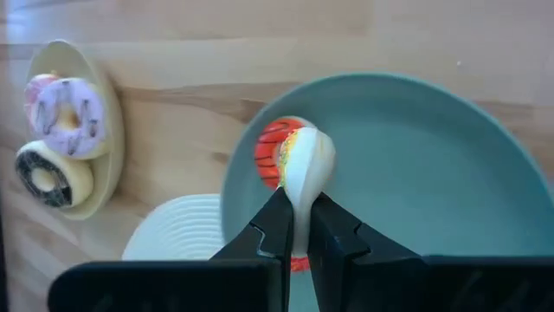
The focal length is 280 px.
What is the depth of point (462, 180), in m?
0.142
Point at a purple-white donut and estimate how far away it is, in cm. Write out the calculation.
Position in the image: (67, 122)
Edge pixels: (63, 79), (71, 157)
Apparent span = √((71 − 63)² + (157 − 79)²) = 78 px
Real span ≈ 7.5 cm
Depth = focal length × real span / apparent span = 280 × 7.5 / 78 = 26.9 cm
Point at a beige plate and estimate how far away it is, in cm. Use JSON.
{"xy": [58, 57], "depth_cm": 30.3}
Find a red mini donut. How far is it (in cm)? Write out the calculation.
Position in the image: (278, 130)
Edge pixels: (259, 175), (296, 117)
Apparent span = √((296 − 259)² + (175 − 117)²) = 69 px
Real span ≈ 4.2 cm
Depth = focal length × real span / apparent span = 280 × 4.2 / 69 = 17.0 cm
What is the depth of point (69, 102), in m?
0.269
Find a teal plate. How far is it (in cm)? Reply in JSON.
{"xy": [437, 178], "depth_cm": 14.8}
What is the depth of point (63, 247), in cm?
40.1
